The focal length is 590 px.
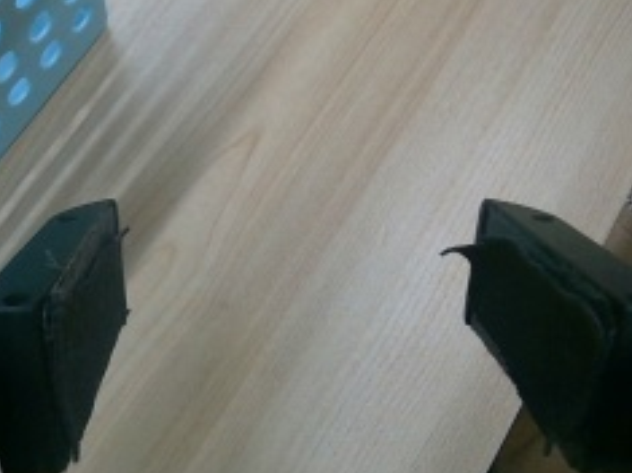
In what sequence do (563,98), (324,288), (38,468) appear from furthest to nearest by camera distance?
(563,98), (324,288), (38,468)

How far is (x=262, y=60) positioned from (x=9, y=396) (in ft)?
0.53

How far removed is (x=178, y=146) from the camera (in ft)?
0.64

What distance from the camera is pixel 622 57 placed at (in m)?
0.24

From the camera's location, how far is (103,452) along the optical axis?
170 mm

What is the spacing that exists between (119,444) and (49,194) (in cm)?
8.2

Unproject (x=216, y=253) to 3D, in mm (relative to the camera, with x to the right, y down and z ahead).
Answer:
(-33, 6, 190)

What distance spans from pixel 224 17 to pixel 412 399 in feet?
0.48

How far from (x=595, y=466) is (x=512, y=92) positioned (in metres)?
0.17

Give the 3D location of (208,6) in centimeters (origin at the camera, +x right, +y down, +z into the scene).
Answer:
(-3.9, -8.2, 20.8)

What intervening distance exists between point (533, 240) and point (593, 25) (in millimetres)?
185

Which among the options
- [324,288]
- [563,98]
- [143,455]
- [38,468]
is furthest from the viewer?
[563,98]

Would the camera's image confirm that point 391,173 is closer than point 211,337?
No

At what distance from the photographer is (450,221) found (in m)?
0.21

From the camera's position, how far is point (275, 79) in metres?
0.21

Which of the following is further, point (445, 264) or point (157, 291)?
point (445, 264)

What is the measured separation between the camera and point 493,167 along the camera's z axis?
21.9 centimetres

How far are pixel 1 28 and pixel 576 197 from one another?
196mm

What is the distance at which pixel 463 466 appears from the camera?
194 mm

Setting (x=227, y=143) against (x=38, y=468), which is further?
(x=227, y=143)

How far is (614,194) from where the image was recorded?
227 millimetres

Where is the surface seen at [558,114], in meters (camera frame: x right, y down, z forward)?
(0.090, -0.046, 0.229)

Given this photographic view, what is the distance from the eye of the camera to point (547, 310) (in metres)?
0.09
